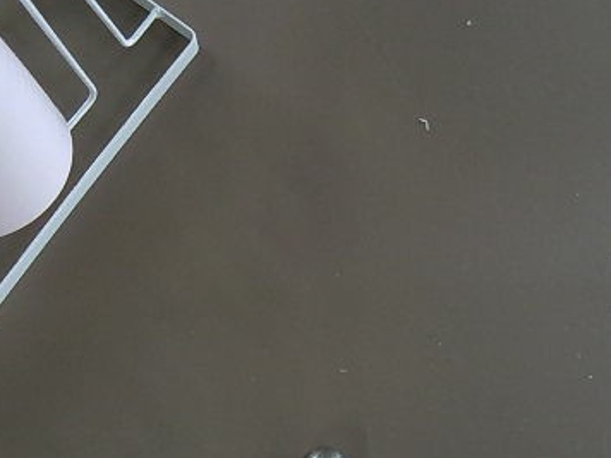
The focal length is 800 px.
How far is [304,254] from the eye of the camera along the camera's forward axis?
41.7 cm

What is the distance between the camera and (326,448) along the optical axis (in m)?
0.397

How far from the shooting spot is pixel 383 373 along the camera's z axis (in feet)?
1.334

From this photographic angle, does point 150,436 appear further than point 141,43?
No

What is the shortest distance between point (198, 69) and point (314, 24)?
0.226 ft

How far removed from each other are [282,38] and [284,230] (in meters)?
0.107

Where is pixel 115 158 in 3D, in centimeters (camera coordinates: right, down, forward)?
(-10.0, -3.7, 42.3)

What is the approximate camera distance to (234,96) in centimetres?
43.2

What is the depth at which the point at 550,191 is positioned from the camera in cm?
42.8

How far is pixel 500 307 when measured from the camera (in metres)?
0.415

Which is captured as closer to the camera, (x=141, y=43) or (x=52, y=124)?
(x=52, y=124)

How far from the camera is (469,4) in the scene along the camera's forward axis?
447mm

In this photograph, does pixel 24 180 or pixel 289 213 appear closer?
pixel 24 180

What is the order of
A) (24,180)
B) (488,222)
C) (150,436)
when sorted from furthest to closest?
(488,222) > (150,436) > (24,180)

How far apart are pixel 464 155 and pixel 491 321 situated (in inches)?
3.54

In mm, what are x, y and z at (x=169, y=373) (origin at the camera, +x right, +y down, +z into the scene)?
(-69, 73, 403)

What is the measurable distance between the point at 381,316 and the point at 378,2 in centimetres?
17.4

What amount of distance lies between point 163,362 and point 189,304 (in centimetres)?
3.2

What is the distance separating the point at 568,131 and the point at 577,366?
0.126 meters

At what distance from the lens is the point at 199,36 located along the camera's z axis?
0.438m

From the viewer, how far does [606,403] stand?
407 millimetres

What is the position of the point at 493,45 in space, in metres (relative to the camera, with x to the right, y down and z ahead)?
(0.104, -0.101, 0.443)

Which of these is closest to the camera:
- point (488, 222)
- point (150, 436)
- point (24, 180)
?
point (24, 180)
